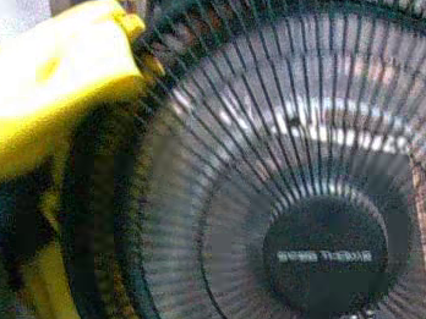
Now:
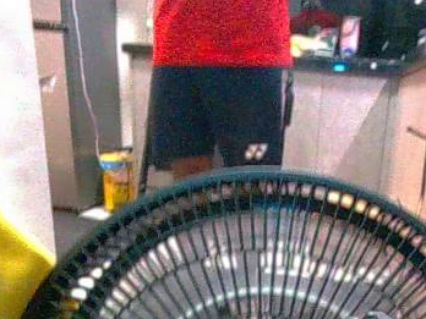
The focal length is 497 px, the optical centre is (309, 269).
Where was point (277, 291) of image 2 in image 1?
[342, 107]
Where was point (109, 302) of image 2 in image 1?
[163, 113]
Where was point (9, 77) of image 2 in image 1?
out of view
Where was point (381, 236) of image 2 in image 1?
out of view
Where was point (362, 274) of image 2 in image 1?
out of view
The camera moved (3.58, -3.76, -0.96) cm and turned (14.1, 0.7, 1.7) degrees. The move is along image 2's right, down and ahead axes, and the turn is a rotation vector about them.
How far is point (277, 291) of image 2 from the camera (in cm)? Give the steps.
In image 1: (342, 107)
Lens distortion: small
Corrected for the turn = (342, 107) rotated by (-14.1, -0.7, -1.7) degrees = (332, 234)
Shift in y = 234 − 291 = -57 px
Pixels from centre = 234 − 269 = -35 px
Depth = (focal length × move down − pixels from centre × move ahead) / shift = (497 × (-3.76) − (-35) × (-0.96)) / (-57) = (-1868.72 − 33.6) / (-57) = -1902.32 / (-57) = 33.4 cm
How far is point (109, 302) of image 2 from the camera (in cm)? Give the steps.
In image 1: (163, 113)
Lens distortion: small
Corrected for the turn = (163, 113) rotated by (-14.1, -0.7, -1.7) degrees = (160, 244)
Shift in y = 244 − 302 = -58 px
Pixels from centre = 244 − 269 = -25 px
Depth = (focal length × move down − pixels from centre × move ahead) / shift = (497 × (-3.76) − (-25) × (-0.96)) / (-58) = (-1868.72 − 24) / (-58) = -1892.72 / (-58) = 32.6 cm
